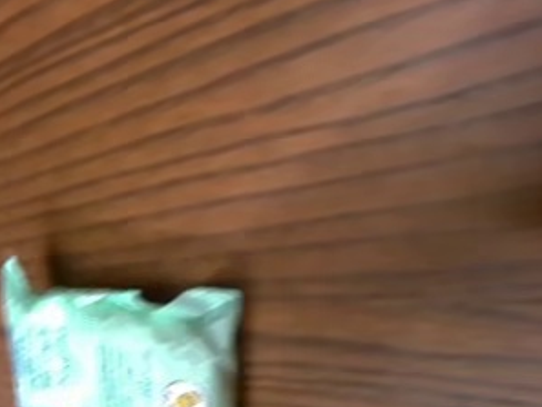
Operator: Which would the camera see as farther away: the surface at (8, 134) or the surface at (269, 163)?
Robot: surface at (8, 134)
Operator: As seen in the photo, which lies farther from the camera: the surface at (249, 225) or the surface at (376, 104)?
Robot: surface at (249, 225)
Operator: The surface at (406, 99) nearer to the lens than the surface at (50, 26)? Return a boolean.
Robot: true
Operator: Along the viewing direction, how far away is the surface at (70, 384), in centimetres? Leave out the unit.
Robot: 16.9
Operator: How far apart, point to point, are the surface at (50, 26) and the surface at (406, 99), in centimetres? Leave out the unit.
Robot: 11.0
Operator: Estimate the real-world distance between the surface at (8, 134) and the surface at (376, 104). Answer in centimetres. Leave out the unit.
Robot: 12.5
